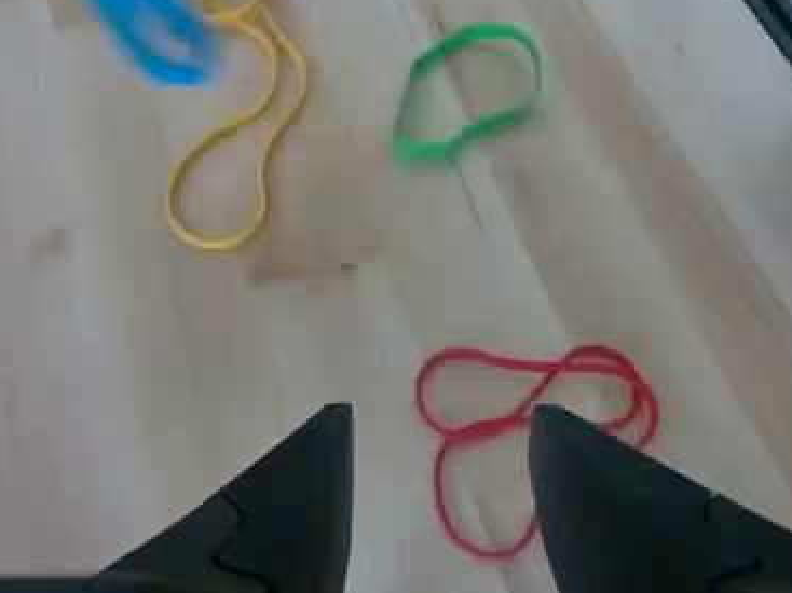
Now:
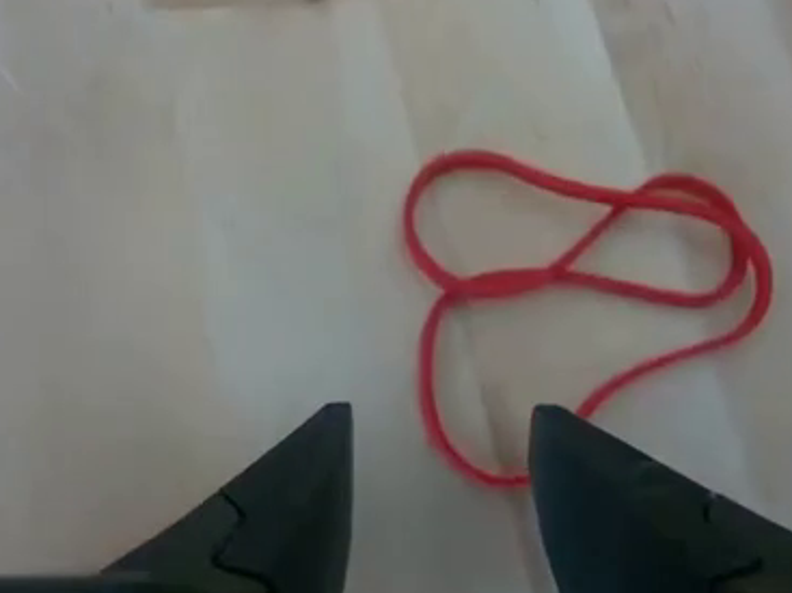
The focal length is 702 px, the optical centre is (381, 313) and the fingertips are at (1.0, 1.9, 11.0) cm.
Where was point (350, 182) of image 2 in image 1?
[380, 377]
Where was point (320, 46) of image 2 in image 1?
[353, 295]
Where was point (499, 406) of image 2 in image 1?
[486, 509]
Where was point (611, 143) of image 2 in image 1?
[544, 331]
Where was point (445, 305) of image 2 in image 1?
[447, 448]
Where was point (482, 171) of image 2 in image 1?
[462, 360]
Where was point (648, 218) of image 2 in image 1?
[573, 378]
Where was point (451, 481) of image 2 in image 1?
[455, 558]
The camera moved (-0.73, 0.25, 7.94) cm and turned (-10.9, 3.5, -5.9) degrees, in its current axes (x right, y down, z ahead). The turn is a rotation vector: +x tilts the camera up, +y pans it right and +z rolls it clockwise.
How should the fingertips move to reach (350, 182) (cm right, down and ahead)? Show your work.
Same point in image 1: (380, 377)
Lens distortion: small
With the camera's turn undone = (380, 377) rotated by (10.9, -3.5, 5.9) degrees = (337, 241)
Shift in y = 241 - 182 = 59 px
Pixels from centre = 241 - 313 = -72 px
Depth = (focal length * move down - pixels from centre * move ahead) / shift = (702 * 0.25 - (-72) * 7.94) / 59 = (175.5 - (-571.68)) / 59 = 747.18 / 59 = 12.7 cm
Right of the camera = (x - centre x) * depth / focal length = (350 - 381) * 12.7 / 702 = -0.6 cm
Down from the camera = (y - centre y) * depth / focal length = (182 - 313) * 12.7 / 702 = -2.4 cm
From the fingertips = (right, down, depth) - fingertips = (-0.6, -2.4, 12.7) - (1.0, 1.9, 11.0) = (-1.6, -4.3, 1.7) cm
Would closing now pinch that exact spot? no
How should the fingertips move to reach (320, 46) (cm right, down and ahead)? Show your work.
Same point in image 1: (353, 295)
Lens distortion: small
With the camera's turn undone = (353, 295) rotated by (10.9, -3.5, 5.9) degrees = (318, 154)
Shift in y = 154 - 46 = 108 px
Pixels from centre = 154 - 313 = -159 px
Depth = (focal length * move down - pixels from centre * move ahead) / shift = (702 * 0.25 - (-159) * 7.94) / 108 = (175.5 - (-1262.46)) / 108 = 1437.96 / 108 = 13.3 cm
Right of the camera = (x - centre x) * depth / focal length = (320 - 381) * 13.3 / 702 = -1.2 cm
Down from the camera = (y - centre y) * depth / focal length = (46 - 313) * 13.3 / 702 = -5.1 cm
From the fingertips = (right, down, depth) - fingertips = (-1.2, -5.1, 13.3) - (1.0, 1.9, 11.0) = (-2.2, -7.0, 2.3) cm
Would closing now pinch that exact spot? no
